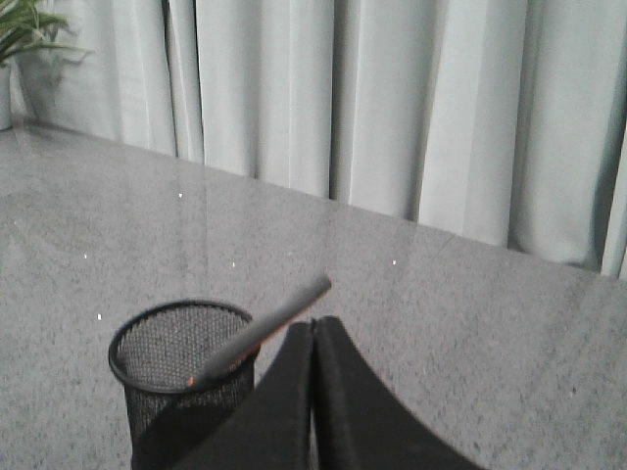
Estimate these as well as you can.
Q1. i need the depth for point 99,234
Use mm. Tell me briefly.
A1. Approximately 617 millimeters.

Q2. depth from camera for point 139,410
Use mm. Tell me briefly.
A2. I'd estimate 271 millimeters.

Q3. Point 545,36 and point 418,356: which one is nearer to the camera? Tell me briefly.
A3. Point 418,356 is in front.

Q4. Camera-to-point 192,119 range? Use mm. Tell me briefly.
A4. It's about 885 millimeters away.

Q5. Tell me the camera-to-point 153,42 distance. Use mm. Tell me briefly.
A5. It's 860 millimeters away.

